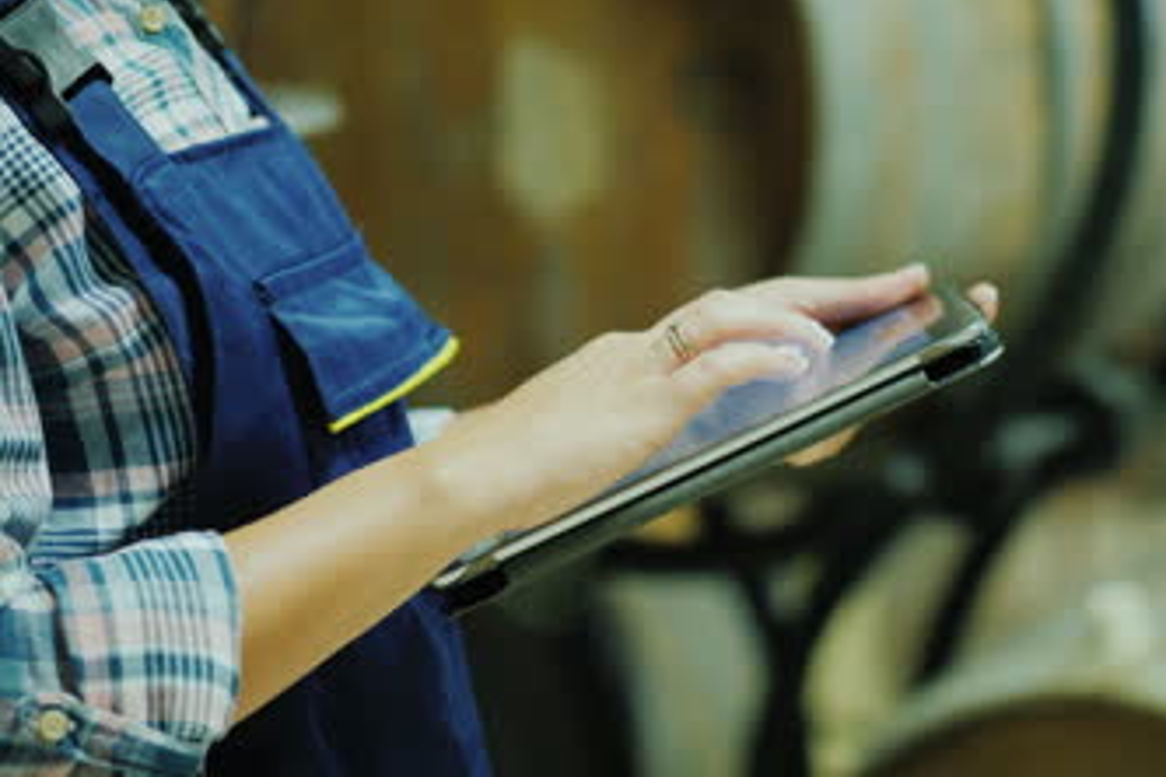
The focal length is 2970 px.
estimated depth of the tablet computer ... 116 centimetres
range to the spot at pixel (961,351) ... 117 centimetres
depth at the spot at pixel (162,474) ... 116 centimetres
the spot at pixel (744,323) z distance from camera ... 116 centimetres
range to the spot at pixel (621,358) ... 115 centimetres
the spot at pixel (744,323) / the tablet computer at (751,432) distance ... 4 centimetres
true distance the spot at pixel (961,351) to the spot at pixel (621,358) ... 13 centimetres
